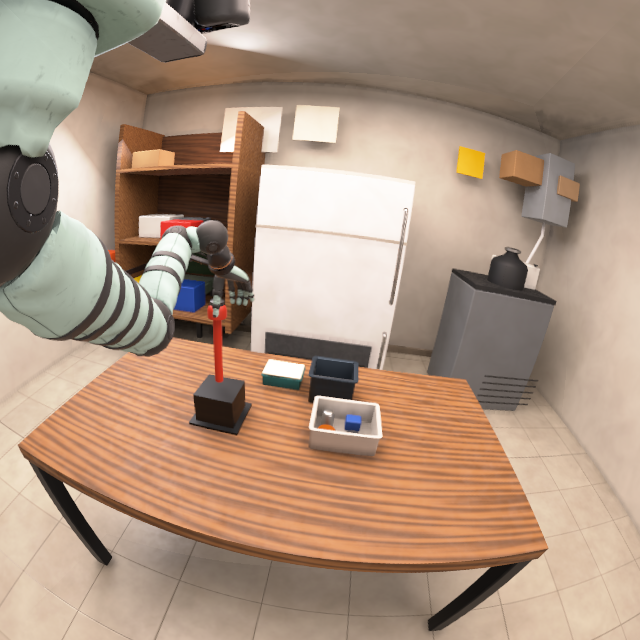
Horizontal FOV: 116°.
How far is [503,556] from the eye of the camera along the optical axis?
1.885 ft

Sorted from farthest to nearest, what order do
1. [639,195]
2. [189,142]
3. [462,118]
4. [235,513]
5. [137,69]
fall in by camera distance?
[189,142] → [462,118] → [137,69] → [639,195] → [235,513]

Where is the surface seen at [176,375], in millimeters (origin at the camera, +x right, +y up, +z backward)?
(-622, -240, -1258)

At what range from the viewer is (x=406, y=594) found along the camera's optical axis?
108.4 centimetres

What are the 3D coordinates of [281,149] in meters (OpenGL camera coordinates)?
(-0.424, 1.877, -3.115)

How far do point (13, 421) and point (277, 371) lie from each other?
2.369 meters

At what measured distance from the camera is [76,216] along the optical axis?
2.459m

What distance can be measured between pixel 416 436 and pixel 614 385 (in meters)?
2.308

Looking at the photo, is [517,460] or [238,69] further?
[238,69]

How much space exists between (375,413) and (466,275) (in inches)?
80.39

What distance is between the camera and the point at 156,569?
1045 mm

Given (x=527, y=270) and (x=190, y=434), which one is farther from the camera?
(x=527, y=270)

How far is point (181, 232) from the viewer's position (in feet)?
1.979

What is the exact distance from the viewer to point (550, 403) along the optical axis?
2.740 metres

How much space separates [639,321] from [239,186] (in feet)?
11.984

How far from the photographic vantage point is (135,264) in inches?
125.14

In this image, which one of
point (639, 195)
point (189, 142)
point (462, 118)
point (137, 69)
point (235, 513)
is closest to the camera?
point (235, 513)

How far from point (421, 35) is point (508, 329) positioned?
243.9cm

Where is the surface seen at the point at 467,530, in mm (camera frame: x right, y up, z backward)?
(409, -584, -674)

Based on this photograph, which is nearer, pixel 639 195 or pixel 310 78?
pixel 639 195

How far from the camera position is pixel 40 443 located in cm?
70.8

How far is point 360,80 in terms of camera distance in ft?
8.542

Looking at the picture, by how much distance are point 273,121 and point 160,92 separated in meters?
1.724
